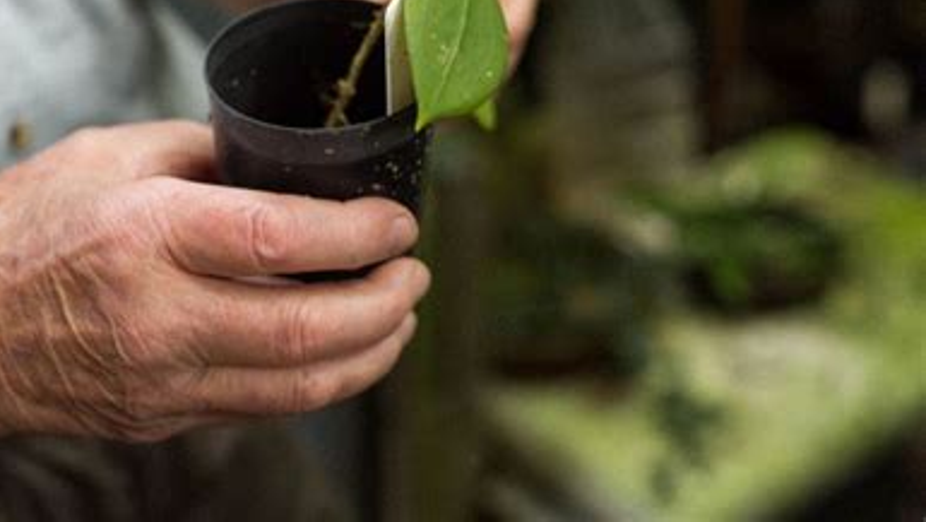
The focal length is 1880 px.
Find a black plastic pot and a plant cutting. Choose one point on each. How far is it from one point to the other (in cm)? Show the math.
Black plastic pot: pixel (294, 107), depth ~ 59.4 cm
Plant cutting: pixel (347, 39), depth ~ 58.6 cm
Gap across the image ~ 2.7 cm
Depth gap = 59.4 - 58.6 = 0.8 cm
Total distance = sqrt(gap across the image**2 + depth gap**2) = sqrt(2.7**2 + 0.8**2) = 2.8 cm
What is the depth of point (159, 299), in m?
0.542
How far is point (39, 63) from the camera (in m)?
0.703
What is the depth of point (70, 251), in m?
0.545
